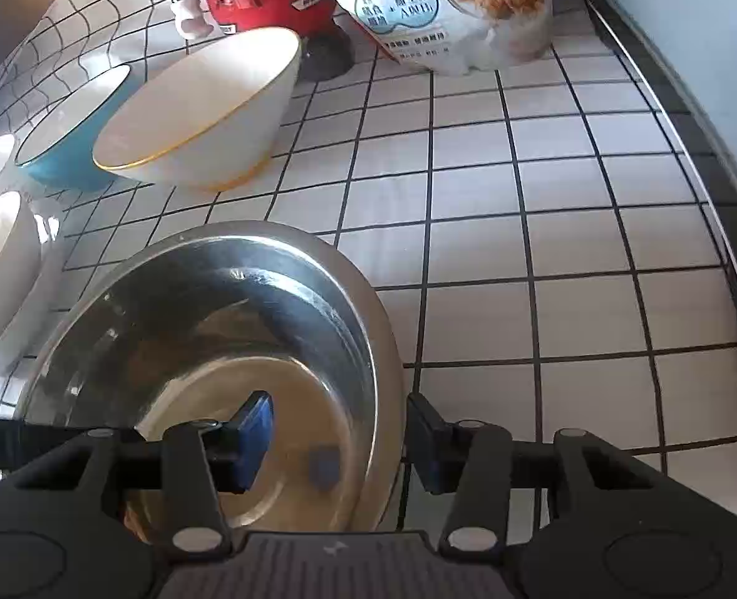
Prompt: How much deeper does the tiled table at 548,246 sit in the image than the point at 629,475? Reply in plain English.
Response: 128 mm, approximately.

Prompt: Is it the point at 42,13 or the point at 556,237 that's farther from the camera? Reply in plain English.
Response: The point at 42,13 is the farther one.

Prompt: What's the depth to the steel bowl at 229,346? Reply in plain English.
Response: Looks like 181 mm.

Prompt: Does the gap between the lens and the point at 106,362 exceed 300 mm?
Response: Nope.

